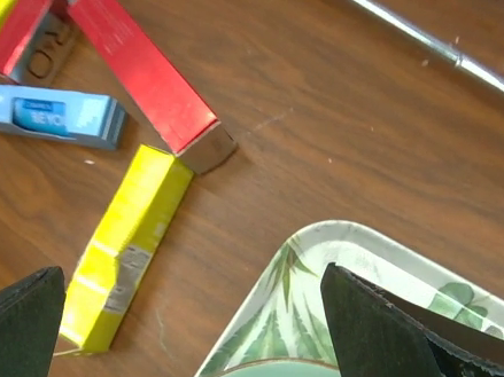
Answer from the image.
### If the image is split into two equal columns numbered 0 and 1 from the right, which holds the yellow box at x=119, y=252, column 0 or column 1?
Column 1

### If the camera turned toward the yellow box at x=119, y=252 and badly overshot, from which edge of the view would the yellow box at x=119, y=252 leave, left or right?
Right

